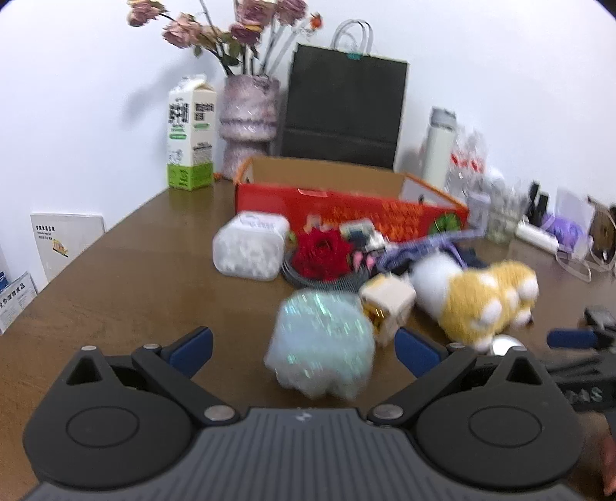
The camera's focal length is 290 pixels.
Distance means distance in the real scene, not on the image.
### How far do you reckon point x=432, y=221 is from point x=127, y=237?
0.405 m

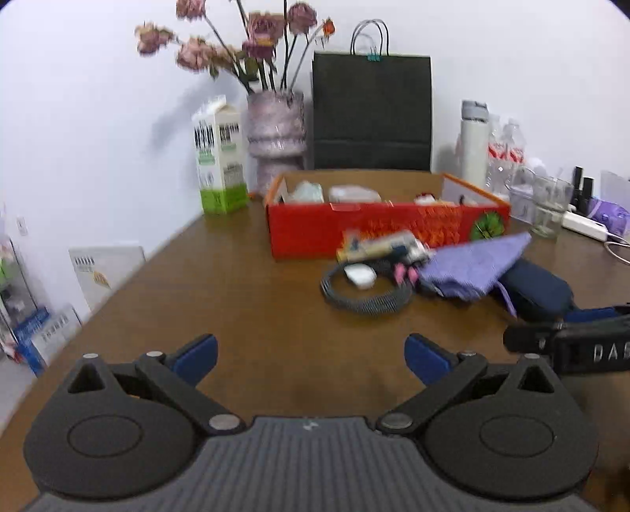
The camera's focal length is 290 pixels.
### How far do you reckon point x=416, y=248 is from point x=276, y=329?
0.187 m

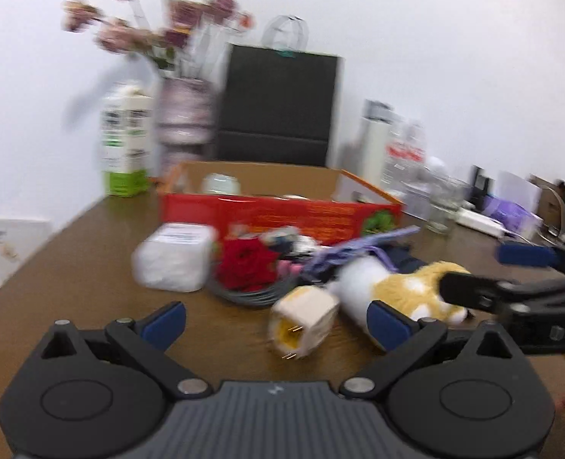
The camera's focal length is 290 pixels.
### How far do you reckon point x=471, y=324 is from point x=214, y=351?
0.257 m

